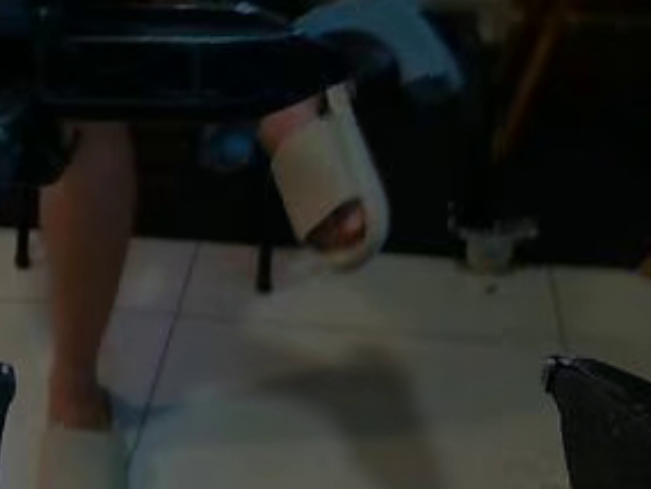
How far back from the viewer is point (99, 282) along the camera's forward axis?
3.435 feet

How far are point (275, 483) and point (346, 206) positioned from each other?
0.378 m

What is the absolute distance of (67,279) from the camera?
3.392 ft

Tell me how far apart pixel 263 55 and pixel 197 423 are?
101.8 cm

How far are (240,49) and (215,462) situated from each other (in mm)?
978

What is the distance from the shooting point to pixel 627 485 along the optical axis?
0.095 meters

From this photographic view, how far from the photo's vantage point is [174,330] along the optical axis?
1320mm

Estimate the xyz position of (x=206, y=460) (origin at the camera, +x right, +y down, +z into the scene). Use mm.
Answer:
(-147, 265, 1131)

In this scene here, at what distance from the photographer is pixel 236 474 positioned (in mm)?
1117

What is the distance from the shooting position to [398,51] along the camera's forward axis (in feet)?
0.720

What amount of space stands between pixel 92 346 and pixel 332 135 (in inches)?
15.43

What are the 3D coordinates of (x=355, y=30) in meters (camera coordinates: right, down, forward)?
(0.006, -0.049, 0.218)

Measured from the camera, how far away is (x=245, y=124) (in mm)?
221

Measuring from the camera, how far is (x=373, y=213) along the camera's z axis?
36.36 inches

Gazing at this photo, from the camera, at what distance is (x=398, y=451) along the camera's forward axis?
3.779 feet

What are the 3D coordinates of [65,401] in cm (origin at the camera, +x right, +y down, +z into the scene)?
(-31.3, 18.8, 109.0)
